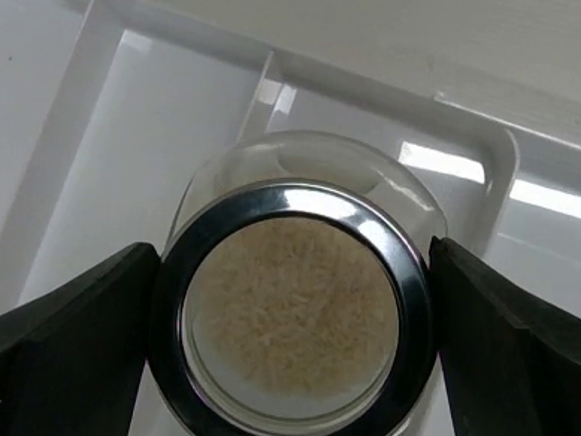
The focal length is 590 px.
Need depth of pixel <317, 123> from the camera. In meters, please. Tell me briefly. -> About 0.256 m from the camera.
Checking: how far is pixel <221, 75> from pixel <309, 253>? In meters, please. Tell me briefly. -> About 0.157 m apart.
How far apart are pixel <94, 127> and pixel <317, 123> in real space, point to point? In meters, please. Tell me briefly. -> About 0.103 m, straight-line.
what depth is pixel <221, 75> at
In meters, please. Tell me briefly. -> Around 0.264 m.
